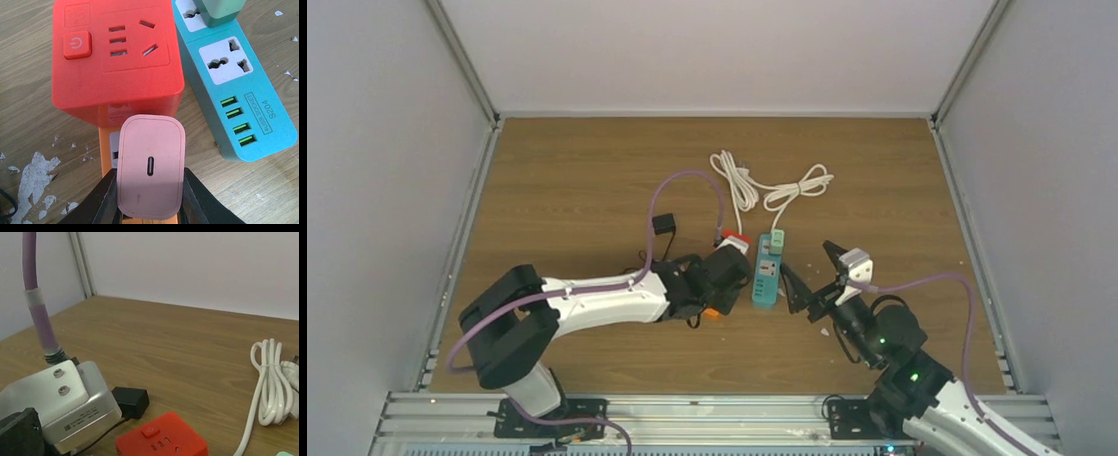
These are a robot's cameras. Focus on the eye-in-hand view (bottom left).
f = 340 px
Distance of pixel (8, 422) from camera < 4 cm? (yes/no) no
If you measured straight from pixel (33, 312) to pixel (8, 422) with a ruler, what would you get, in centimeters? 12.9 cm
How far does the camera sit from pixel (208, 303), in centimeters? 75.6 cm
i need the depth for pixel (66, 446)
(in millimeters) 198 mm
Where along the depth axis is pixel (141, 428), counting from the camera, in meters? 0.306 m
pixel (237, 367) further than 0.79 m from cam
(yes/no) no
